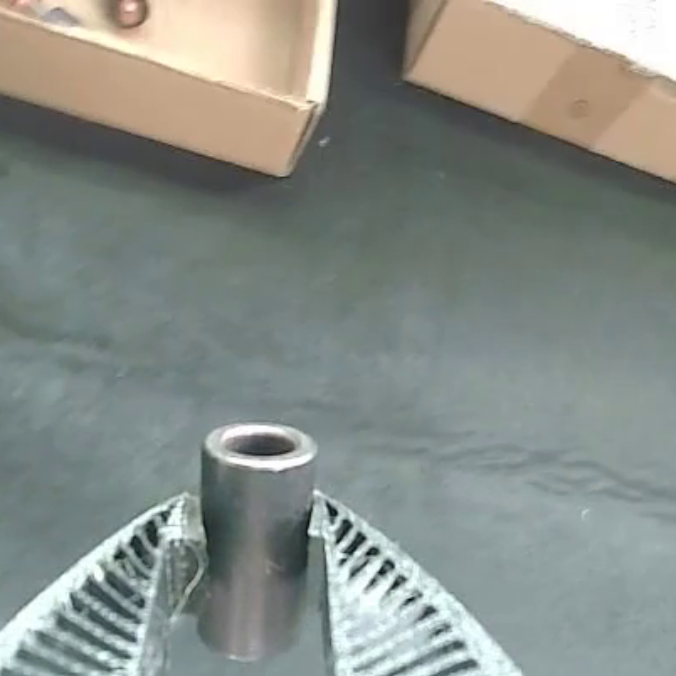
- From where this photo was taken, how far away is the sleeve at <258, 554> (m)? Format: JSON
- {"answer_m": 0.121}
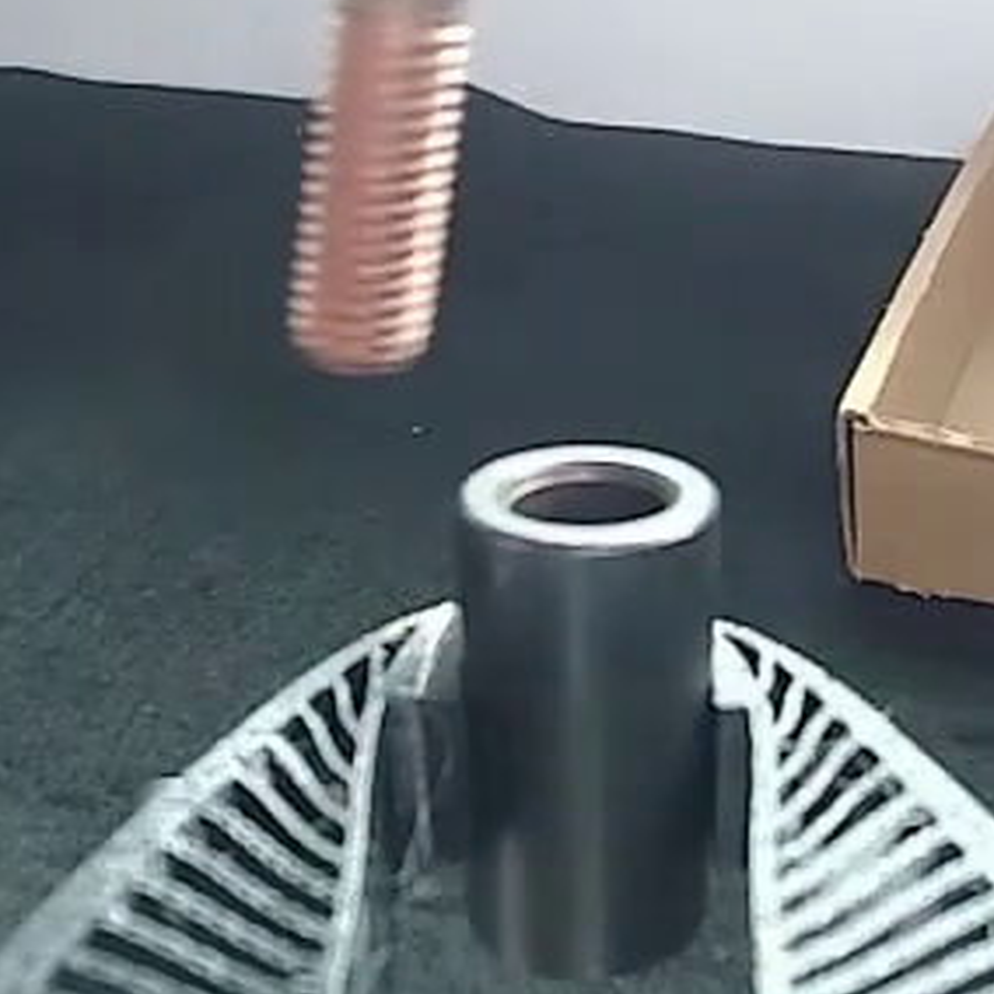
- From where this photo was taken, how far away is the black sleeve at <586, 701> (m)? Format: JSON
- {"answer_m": 0.116}
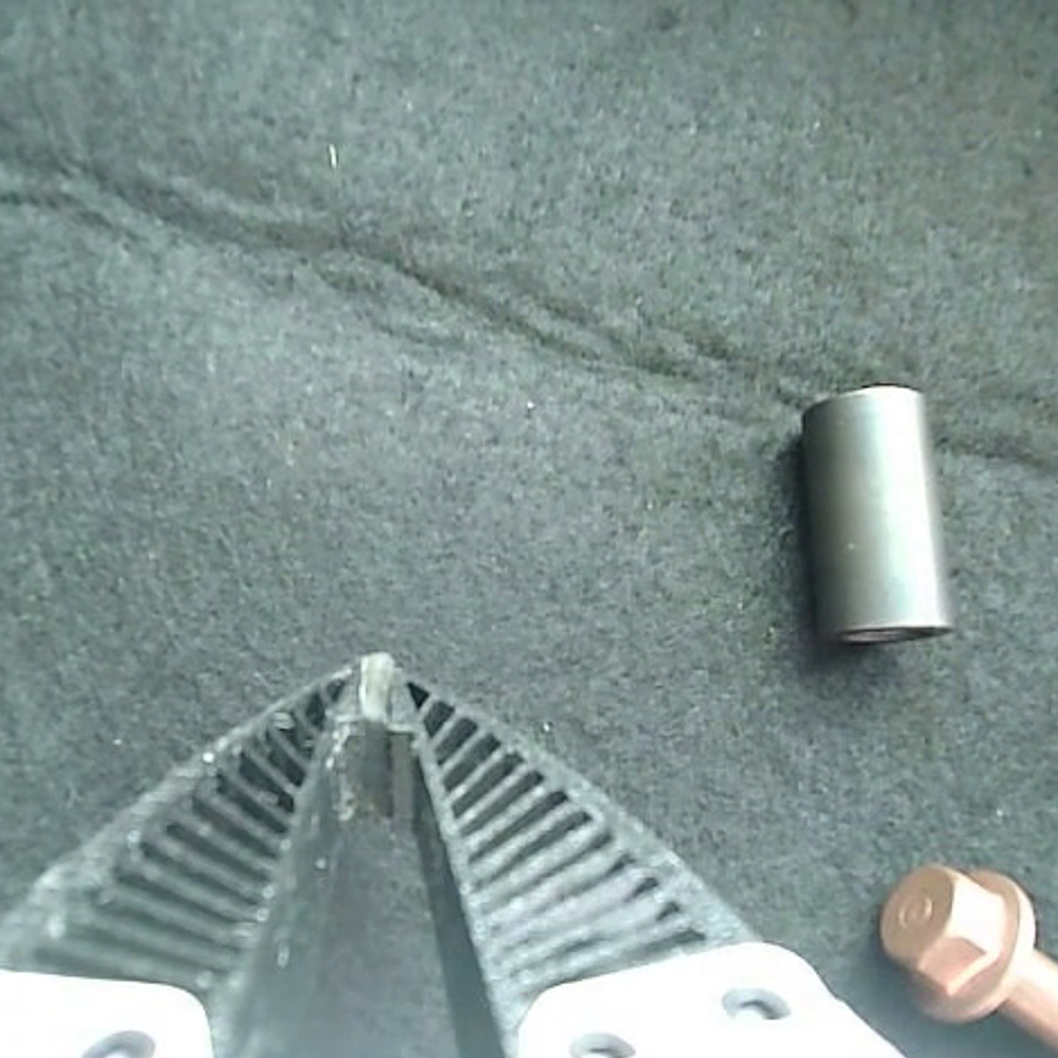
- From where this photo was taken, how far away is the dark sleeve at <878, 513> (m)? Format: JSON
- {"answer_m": 0.134}
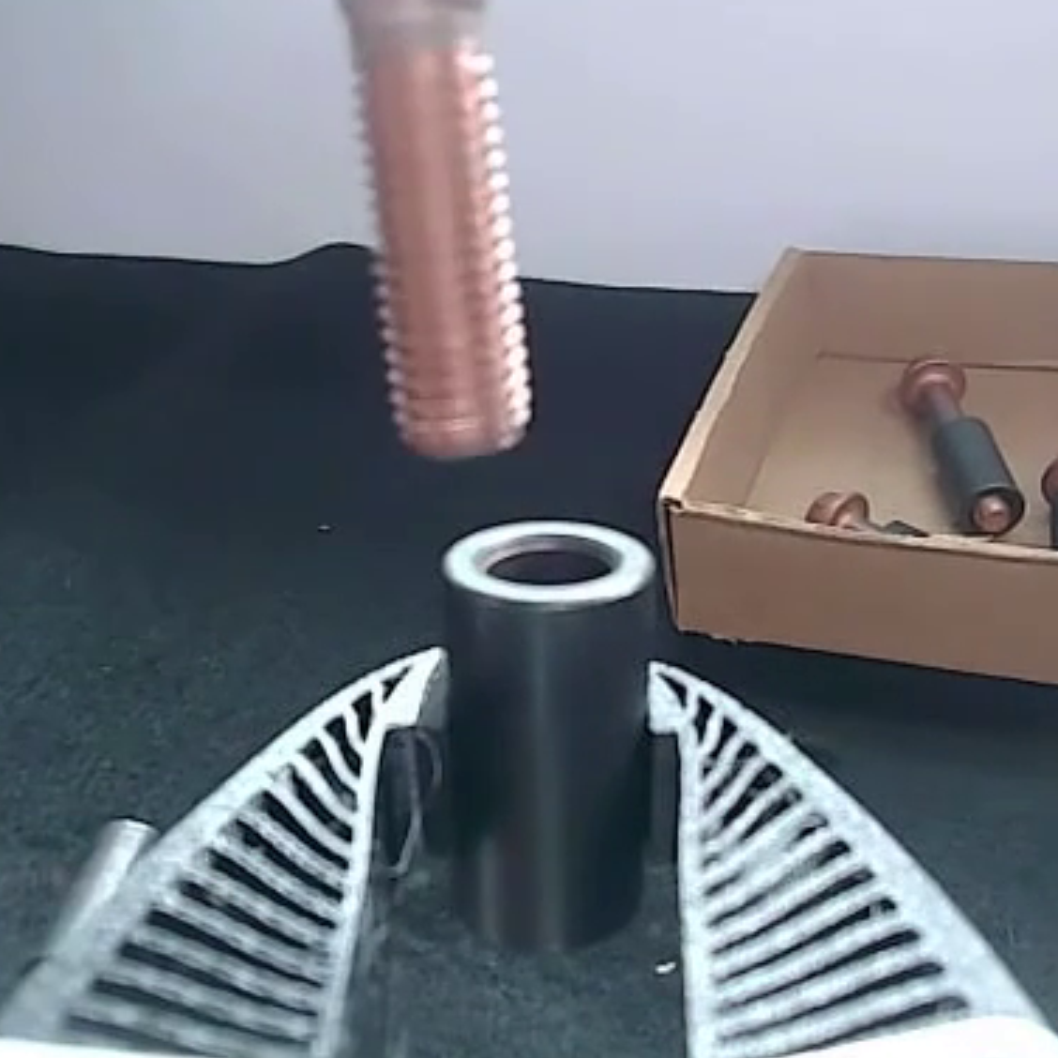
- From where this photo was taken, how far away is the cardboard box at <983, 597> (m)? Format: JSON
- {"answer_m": 0.287}
